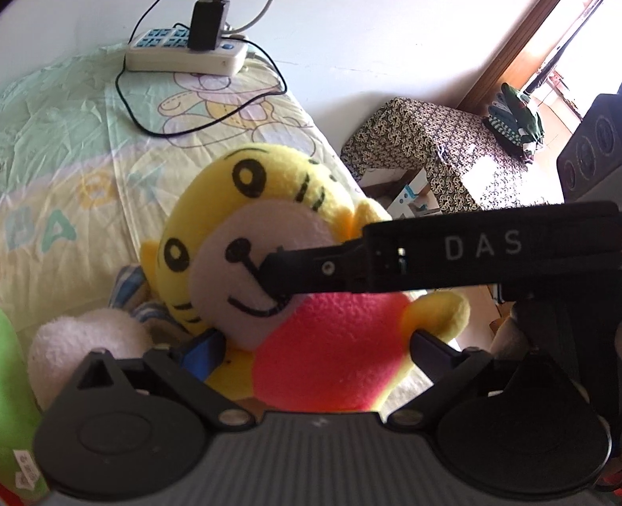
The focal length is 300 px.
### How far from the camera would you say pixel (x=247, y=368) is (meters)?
0.130 m

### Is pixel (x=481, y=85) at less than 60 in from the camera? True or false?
true

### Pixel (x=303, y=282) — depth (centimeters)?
11.6 cm

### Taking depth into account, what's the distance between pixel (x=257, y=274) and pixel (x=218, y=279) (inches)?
0.7 in

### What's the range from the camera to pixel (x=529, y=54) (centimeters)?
69.2 cm

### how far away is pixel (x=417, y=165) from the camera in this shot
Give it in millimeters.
767 mm

